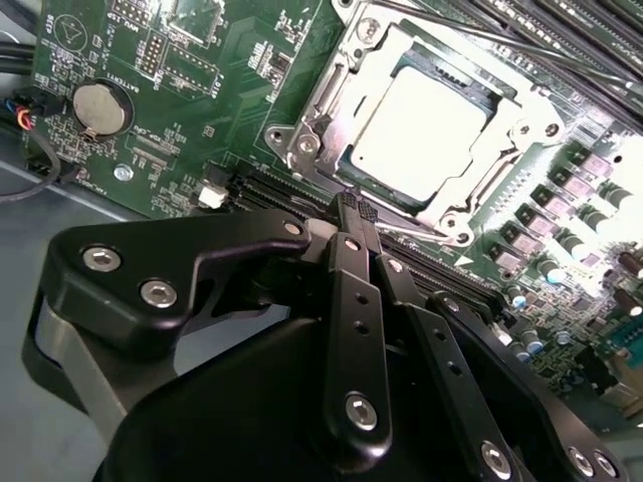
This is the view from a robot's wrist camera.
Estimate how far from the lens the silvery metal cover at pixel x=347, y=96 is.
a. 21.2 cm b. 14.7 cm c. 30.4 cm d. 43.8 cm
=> b.
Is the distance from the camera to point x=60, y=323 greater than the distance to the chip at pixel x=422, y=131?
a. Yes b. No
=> b.
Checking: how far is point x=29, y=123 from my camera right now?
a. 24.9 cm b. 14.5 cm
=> b.
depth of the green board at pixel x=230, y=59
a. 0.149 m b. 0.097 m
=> a.
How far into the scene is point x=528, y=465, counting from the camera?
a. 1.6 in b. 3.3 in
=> b.
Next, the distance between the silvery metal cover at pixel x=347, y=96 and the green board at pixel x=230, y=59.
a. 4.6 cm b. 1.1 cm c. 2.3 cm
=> a.
